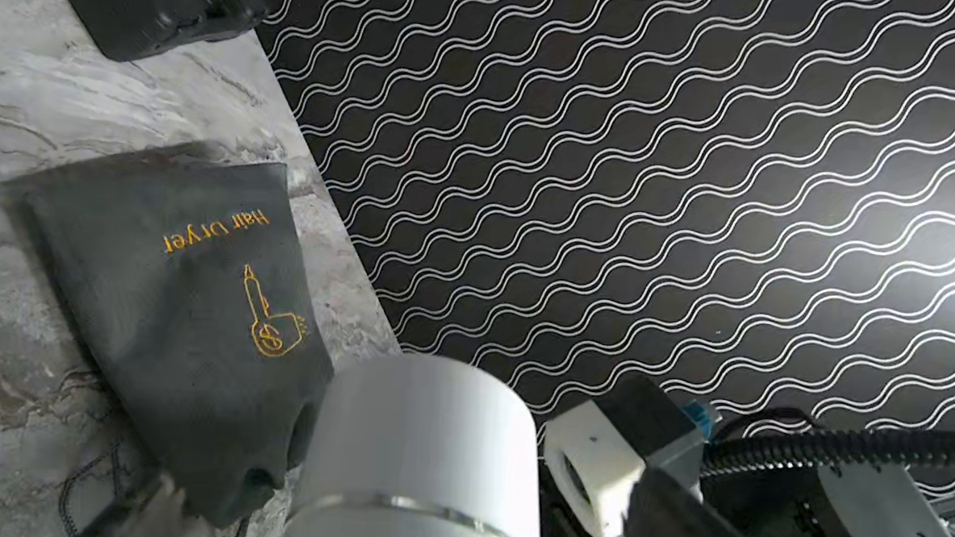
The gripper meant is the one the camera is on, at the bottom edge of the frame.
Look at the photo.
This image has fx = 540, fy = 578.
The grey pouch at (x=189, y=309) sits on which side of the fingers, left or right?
Left.
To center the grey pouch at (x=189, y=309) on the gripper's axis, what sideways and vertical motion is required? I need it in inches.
Left by 5.3 inches and down by 4.7 inches.
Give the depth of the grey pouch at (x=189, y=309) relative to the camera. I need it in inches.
Around 13.1 inches.
